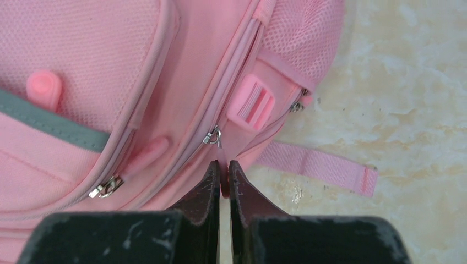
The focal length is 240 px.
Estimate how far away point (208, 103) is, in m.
0.128
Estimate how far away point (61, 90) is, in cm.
11.2
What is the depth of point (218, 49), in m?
0.121
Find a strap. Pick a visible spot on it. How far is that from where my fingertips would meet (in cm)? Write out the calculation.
Where the fingertips would meet: at (227, 166), depth ~ 14.9 cm
Strap: at (308, 162), depth ~ 22.3 cm
Forward = object depth - fingertip depth = 22.3 - 14.9 = 7.4 cm
Right of the fingertips ~ 7.4 cm
Down from the fingertips ~ 0.7 cm
Distance = sqrt(forward**2 + right**2 + down**2) = sqrt(7.4**2 + 7.4**2 + 0.7**2) = 10.5 cm
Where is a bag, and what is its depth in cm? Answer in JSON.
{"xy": [148, 83], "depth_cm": 11.2}
